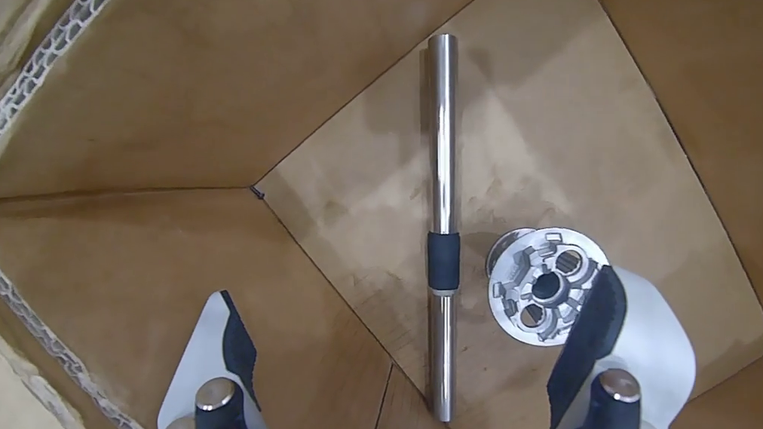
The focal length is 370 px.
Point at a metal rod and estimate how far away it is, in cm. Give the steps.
Pixel: (445, 246)
Endpoints: (443, 34), (443, 421)
Size in the image = 421 - 34 = 387 px
Physical size ~ 27.4 cm
Depth = focal length * physical size / size in the image = 370 * 27.4 / 387 = 26.2 cm
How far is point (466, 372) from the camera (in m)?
0.295
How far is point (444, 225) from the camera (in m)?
0.252
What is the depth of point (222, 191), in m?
0.235
